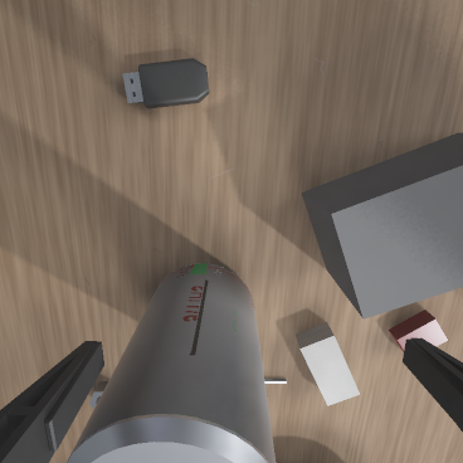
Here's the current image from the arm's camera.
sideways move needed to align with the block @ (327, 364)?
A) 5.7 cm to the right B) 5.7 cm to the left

A

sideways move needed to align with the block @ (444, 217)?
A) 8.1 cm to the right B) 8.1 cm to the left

A

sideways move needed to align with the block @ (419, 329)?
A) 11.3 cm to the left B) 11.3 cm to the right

B

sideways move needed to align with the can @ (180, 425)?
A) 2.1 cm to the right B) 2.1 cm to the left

B

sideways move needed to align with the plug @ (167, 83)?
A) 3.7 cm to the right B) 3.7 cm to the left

B

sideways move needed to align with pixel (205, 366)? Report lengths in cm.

1.6 cm to the left

